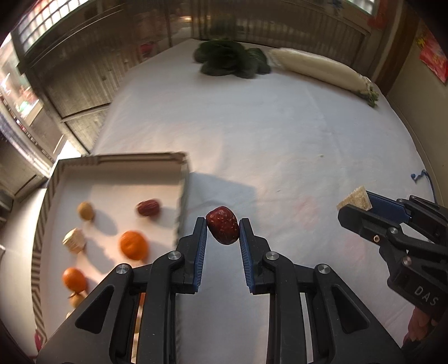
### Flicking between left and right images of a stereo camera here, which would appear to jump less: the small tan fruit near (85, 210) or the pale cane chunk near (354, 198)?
the small tan fruit

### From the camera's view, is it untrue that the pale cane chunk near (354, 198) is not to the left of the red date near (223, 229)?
no

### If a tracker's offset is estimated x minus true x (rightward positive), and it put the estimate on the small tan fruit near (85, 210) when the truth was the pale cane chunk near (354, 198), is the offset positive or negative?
negative

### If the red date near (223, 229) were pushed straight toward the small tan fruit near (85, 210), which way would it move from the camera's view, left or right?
left

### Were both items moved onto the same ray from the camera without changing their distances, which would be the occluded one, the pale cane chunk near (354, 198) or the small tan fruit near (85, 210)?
the small tan fruit

